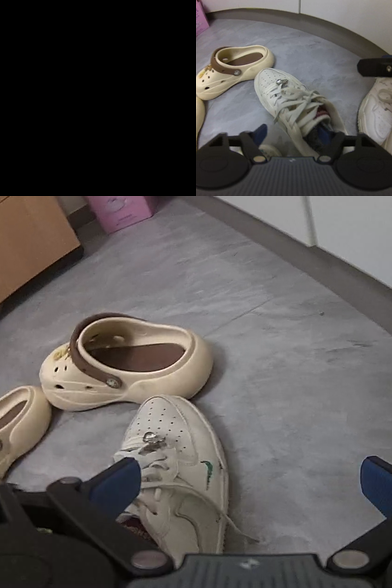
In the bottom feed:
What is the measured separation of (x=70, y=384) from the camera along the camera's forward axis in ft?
1.364

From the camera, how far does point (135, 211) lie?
0.883 m

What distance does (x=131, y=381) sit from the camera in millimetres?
393

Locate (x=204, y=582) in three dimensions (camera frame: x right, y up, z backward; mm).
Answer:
(0, -33, -54)

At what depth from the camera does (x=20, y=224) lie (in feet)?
2.359

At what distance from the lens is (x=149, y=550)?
65 millimetres

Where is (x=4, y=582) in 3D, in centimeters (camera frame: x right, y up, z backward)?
(-3.7, -3.5, -4.9)

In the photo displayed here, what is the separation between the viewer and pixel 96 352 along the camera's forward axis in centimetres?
43.6

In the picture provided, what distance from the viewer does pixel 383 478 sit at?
99mm

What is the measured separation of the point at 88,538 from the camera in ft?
0.224

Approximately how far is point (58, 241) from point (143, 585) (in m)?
0.917

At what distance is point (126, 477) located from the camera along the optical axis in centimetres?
11.8

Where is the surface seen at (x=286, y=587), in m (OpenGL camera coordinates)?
(0.014, -0.033, -0.049)
